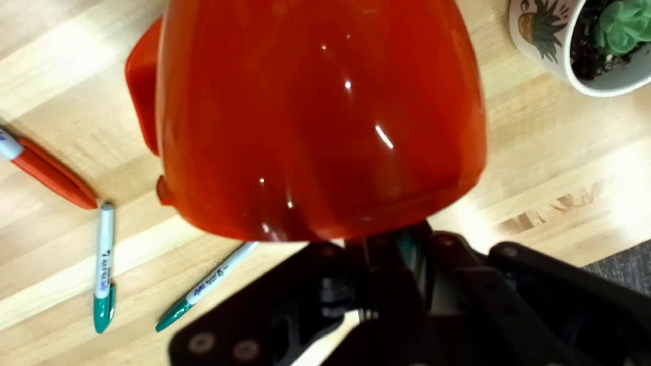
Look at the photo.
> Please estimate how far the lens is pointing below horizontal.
About 52°
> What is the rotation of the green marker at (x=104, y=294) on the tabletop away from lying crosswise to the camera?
About 71°
